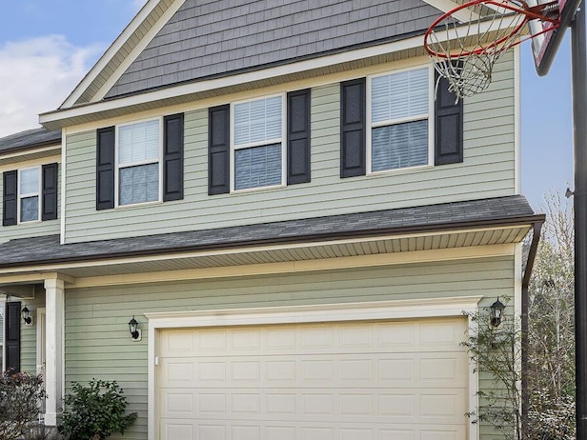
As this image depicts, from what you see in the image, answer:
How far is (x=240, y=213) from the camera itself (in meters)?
11.0

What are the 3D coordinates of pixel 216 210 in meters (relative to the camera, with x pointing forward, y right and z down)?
(11.15, -1.19, -0.14)

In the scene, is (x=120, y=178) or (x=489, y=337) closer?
(x=489, y=337)

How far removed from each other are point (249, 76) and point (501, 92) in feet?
12.1

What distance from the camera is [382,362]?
10017 mm

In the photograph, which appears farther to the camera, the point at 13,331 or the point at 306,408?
the point at 13,331

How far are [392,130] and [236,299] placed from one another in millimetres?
3380

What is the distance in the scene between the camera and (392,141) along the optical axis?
33.5ft

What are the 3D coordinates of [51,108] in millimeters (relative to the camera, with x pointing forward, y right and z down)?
(12456, -4232, -1962)

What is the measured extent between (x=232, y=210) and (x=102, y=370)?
3.40 meters

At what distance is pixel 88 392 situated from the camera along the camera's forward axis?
11.0 m

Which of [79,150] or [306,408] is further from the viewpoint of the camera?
[79,150]

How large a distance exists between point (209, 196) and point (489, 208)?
4318 mm

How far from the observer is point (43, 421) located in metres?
11.1

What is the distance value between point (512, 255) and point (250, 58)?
5.10 metres

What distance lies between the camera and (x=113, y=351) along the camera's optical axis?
1153 centimetres

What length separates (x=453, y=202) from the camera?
32.0 feet

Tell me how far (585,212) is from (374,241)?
17.1ft

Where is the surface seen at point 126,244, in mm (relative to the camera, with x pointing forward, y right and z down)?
(11275, -2641, 384)

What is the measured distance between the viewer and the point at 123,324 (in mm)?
11504

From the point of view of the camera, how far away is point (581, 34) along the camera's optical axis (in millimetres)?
4236
